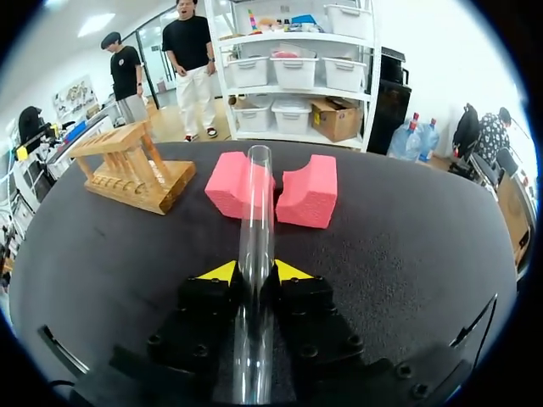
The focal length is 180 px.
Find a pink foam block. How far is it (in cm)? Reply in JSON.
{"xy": [306, 203], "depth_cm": 11.9}
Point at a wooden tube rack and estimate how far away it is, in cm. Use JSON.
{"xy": [129, 178], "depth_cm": 18.5}
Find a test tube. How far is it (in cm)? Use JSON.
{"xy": [253, 341], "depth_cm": 8.2}
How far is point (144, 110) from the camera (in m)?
1.506
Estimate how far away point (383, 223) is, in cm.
12.7
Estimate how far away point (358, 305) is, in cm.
8.9
